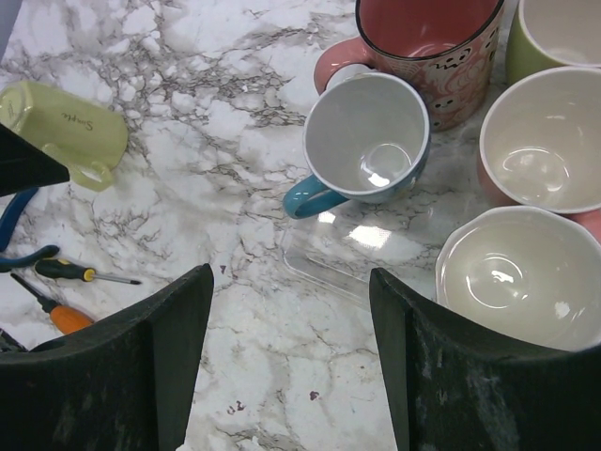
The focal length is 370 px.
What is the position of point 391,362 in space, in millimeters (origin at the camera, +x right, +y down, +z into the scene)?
(27, 41, 111)

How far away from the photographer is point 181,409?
11.3 cm

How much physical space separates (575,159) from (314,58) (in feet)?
0.82

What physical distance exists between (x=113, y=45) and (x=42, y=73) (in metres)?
0.14

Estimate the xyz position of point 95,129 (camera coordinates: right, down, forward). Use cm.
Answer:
(-23.9, -11.4, 41.9)

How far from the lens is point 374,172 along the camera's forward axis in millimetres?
329

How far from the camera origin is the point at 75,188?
0.48 m

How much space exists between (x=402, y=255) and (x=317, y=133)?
0.13 m

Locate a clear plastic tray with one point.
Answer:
(357,250)

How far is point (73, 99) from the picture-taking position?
403 millimetres

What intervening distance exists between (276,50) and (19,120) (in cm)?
26.8

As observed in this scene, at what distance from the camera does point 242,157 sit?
39.2 cm

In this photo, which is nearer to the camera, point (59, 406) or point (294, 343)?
point (59, 406)

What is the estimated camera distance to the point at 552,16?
0.27 m

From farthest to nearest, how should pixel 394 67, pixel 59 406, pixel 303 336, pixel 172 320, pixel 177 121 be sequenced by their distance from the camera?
pixel 177 121, pixel 303 336, pixel 394 67, pixel 172 320, pixel 59 406

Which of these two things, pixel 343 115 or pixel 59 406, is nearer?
pixel 59 406

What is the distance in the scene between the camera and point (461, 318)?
91 mm

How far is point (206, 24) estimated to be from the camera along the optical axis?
432 mm
